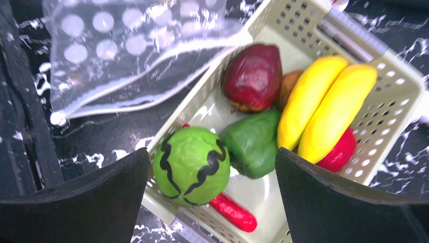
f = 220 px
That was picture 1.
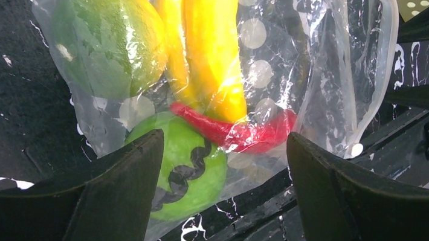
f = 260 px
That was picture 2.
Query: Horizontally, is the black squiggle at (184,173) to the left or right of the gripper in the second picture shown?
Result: left
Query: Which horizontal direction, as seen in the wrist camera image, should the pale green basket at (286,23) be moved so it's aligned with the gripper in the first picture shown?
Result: left
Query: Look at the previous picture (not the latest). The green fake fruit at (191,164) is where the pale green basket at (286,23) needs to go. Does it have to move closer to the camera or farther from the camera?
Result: closer
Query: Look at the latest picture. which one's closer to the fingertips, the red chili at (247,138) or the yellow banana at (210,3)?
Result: the red chili
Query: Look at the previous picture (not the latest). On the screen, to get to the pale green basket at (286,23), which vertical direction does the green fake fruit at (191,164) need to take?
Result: up
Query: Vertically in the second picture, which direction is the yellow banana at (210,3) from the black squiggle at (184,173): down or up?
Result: up
